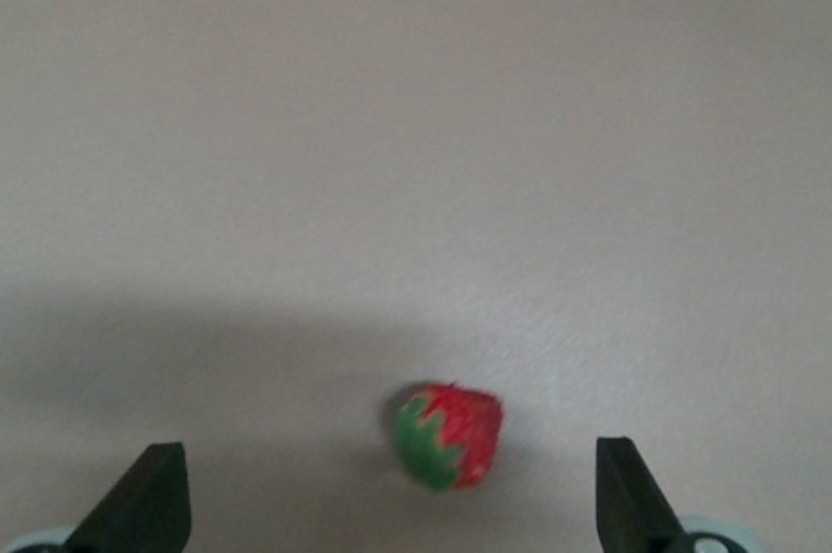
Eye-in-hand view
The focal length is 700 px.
Prompt: width of the strawberry?
Response: 3.2 centimeters

Prompt: Can you tell how far the strawberry is from the camera?
Response: 20.2 centimeters

